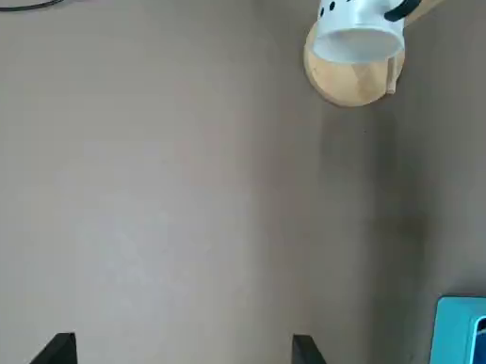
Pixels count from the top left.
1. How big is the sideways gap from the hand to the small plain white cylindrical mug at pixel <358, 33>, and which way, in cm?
Roughly 16.0 centimeters right for the small plain white cylindrical mug at pixel <358, 33>.
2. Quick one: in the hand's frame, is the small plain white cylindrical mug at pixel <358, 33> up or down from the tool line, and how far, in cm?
The gripper's vertical error to the small plain white cylindrical mug at pixel <358, 33>, expressed in its own frame, is 21.4 centimeters up.
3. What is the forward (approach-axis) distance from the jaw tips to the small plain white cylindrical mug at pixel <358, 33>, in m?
Still 0.246 meters.
